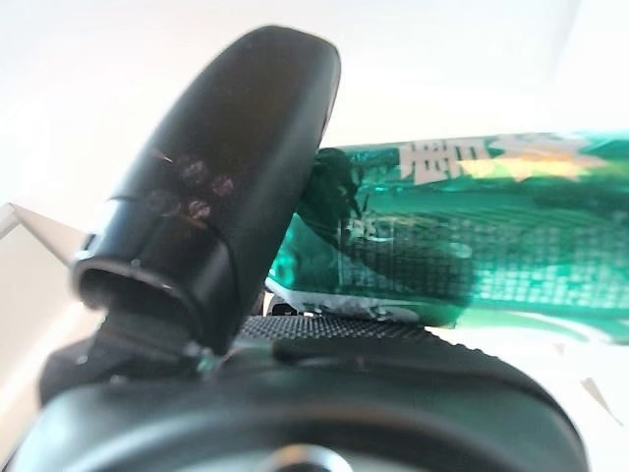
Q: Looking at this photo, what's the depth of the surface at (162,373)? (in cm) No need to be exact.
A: The distance between the lens and the surface at (162,373) is 5 cm.
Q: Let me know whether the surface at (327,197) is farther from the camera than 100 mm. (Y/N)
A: N.
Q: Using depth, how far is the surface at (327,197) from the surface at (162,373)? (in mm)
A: Between the surface at (327,197) and the surface at (162,373), the distance is 55 mm.
